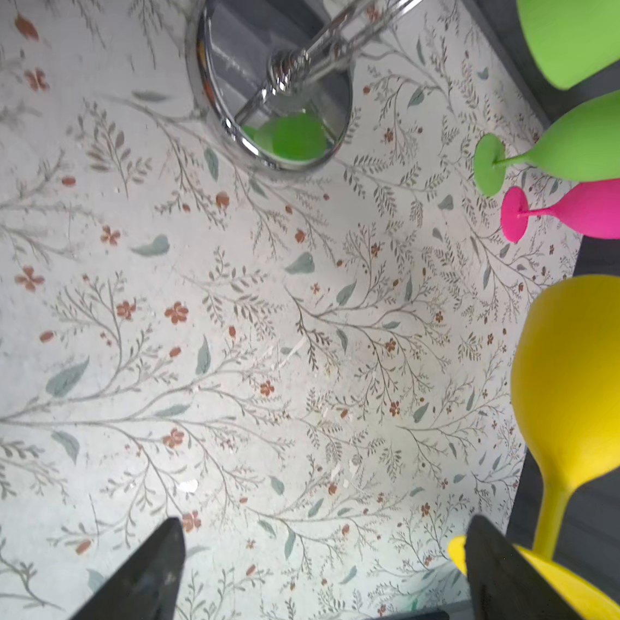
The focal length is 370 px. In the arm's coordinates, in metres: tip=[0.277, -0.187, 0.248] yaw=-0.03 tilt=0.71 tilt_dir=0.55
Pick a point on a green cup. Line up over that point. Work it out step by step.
Green cup: at (598, 144)
Where the gripper would land: (140, 375)
Error right in the image ≈ 0.398 m
Error up in the image ≈ 0.196 m
Image right, in the arm's axes = (cos(yaw), sin(yaw)) = (cos(-0.03), sin(-0.03)) = (1.000, -0.030)
Image up, in the arm's axes = (-sin(yaw), cos(yaw)) = (0.030, 1.000)
Move = error right × image right + error up × image up = 0.398 × (1.000, -0.030) + 0.196 × (0.030, 1.000) = (0.404, 0.184) m
New position = tip + move = (0.277, -0.187) + (0.404, 0.184) = (0.681, -0.003) m
Distance to move = √(0.404² + 0.184²) = 0.444 m
Lined up before moving (within 0.02 m)? 0.444 ≥ 0.02, so no
